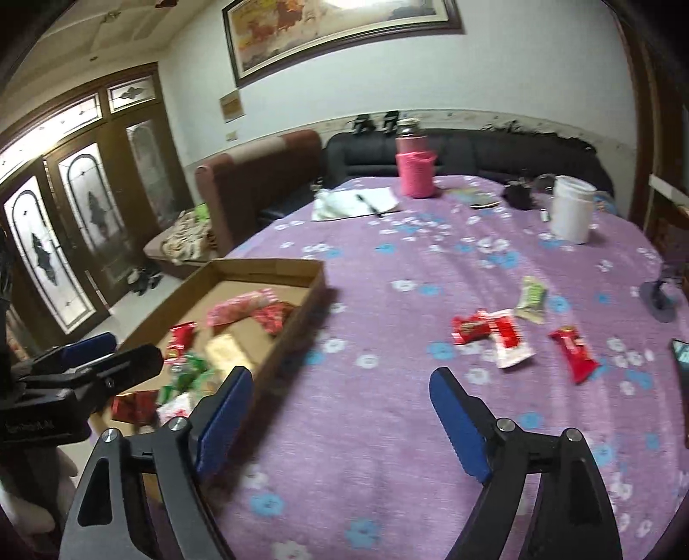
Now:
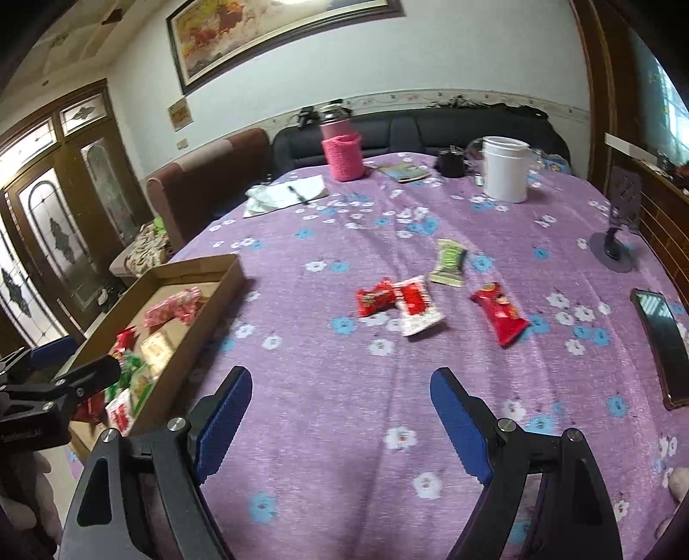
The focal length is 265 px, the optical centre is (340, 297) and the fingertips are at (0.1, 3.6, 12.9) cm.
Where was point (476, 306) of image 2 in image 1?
[555, 344]
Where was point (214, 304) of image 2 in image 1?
[303, 313]
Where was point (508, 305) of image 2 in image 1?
[582, 347]
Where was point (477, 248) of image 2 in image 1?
[555, 288]
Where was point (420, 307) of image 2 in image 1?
[513, 341]
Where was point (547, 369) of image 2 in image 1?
[608, 406]
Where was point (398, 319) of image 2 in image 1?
[491, 350]
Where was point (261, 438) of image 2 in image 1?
[363, 462]
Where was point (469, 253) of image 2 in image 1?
[549, 293]
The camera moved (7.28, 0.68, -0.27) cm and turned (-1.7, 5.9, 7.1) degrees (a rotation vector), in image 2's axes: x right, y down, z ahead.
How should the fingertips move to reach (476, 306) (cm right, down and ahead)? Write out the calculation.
In image 1: (555, 344)
Lens distortion: too large to triangulate
Depth by eye: about 22.6 cm
Right of the camera: about 12.8 cm
Down from the camera: about 0.9 cm
From the fingertips = (right, down, depth) - fingertips = (12.8, 0.9, 22.6) - (0.1, 3.6, 12.9) = (12.7, -2.7, 9.7) cm
Is that point where the fingertips would close? no
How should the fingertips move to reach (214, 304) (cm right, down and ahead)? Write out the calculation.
In image 1: (303, 313)
Lens distortion: too large to triangulate
Depth by eye: about 26.5 cm
Right of the camera: about -13.7 cm
Down from the camera: about 0.8 cm
From the fingertips = (right, down, depth) - fingertips = (-13.7, 0.8, 26.5) - (0.1, 3.6, 12.9) = (-13.8, -2.8, 13.6) cm
Is that point where the fingertips would close? no
